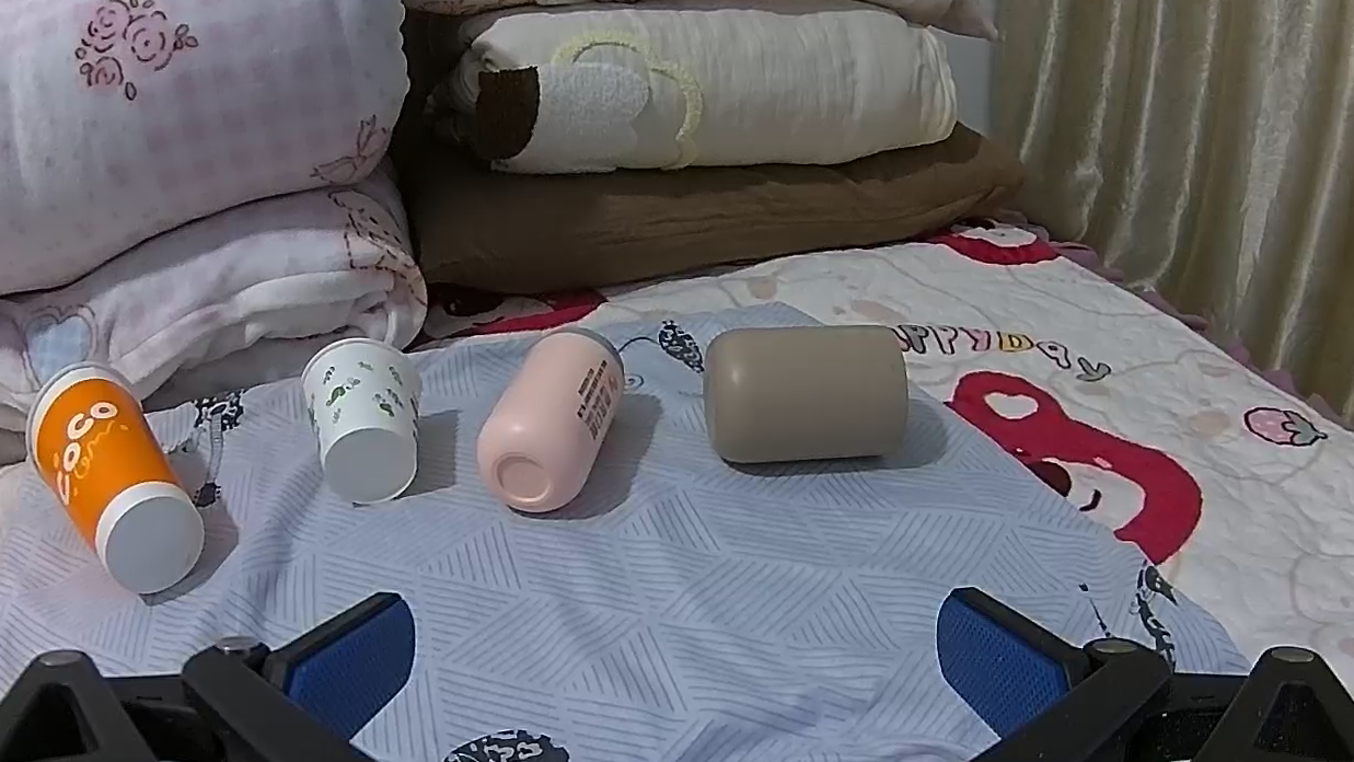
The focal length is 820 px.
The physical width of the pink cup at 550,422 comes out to 6.0 cm.
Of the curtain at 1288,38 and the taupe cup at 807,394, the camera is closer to the taupe cup.
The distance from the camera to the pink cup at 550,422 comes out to 41.0 cm.
